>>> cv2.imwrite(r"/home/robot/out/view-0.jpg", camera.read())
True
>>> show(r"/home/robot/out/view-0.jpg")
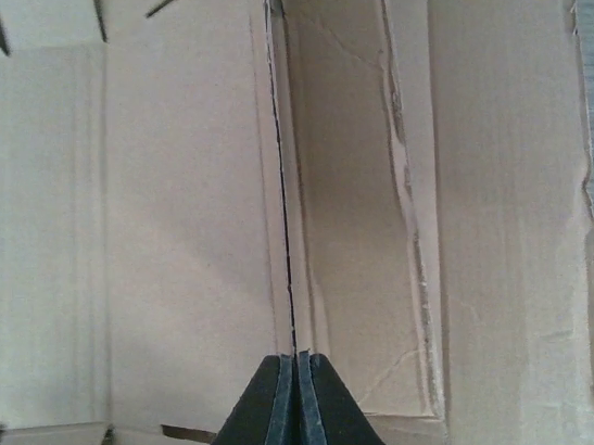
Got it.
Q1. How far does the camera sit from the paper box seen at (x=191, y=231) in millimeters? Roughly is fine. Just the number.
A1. 187

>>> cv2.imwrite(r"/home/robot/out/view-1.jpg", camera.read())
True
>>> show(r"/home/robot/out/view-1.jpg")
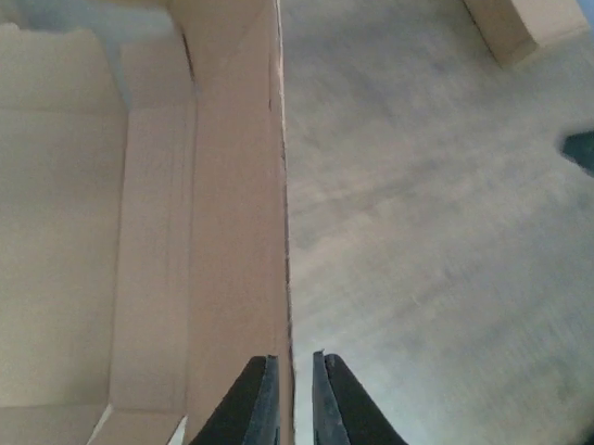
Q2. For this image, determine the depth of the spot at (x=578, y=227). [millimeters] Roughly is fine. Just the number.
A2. 474

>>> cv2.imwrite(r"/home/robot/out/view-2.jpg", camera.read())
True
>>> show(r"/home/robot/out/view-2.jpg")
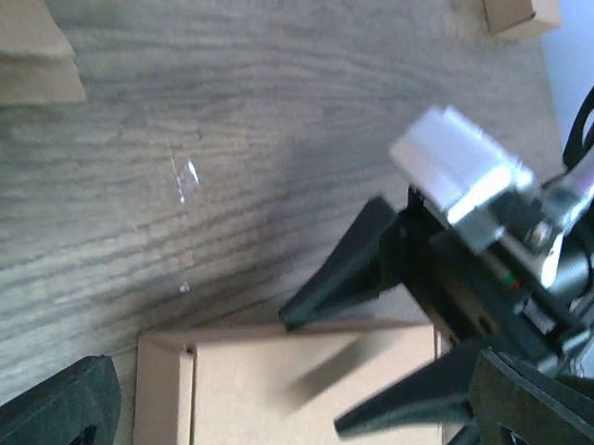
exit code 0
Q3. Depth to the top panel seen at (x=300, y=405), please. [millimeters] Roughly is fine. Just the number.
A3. 197

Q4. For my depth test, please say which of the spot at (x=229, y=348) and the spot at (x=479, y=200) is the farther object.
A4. spot at (x=229, y=348)

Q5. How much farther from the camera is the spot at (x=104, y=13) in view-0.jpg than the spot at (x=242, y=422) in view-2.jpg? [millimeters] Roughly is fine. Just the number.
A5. 28

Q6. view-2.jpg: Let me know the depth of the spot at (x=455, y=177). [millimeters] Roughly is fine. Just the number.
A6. 136

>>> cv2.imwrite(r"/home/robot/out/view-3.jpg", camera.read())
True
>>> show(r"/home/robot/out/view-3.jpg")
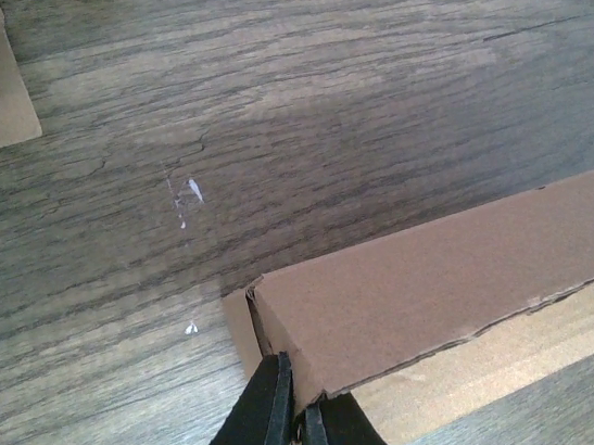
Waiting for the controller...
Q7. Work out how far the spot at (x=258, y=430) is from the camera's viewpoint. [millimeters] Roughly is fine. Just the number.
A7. 60

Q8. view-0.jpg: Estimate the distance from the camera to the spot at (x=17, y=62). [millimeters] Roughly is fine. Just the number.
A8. 208

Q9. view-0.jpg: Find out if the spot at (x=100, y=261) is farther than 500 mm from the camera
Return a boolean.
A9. false

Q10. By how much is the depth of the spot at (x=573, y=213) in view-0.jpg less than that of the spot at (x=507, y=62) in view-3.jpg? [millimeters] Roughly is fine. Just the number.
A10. 93

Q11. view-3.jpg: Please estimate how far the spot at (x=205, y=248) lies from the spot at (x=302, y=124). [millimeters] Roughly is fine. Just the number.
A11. 79

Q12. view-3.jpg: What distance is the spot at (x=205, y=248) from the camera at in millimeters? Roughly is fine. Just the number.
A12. 197

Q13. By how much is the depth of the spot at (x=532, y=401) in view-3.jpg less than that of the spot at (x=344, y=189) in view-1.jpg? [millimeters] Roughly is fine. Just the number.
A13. 172

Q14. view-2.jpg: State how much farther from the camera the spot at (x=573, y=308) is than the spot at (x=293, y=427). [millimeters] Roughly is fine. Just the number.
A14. 393

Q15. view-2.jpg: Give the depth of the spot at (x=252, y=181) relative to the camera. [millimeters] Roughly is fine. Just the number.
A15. 262

